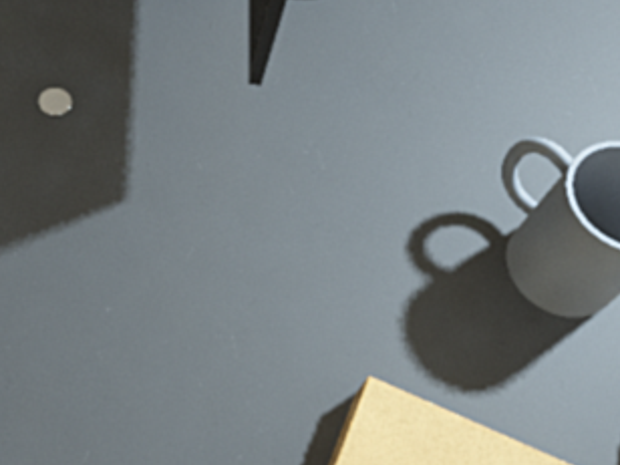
The camera sees point (129,457) at a depth of 60.4 centimeters.
Comparing how far point (502,447) and the mug located at (614,204) are from the camera, the nearer is point (502,447).
From where the picture was taken, point (554,313) is about 71.9 centimeters away.
The range from the camera to point (562,262) is 67.7 centimeters.
The z-distance from the camera to point (397,429) is 62.2 centimeters.
The segment joining point (562,262) and the mug located at (614,204) has a length of 7.5 centimeters.
Point (588,218) sits 74.9 centimeters from the camera.
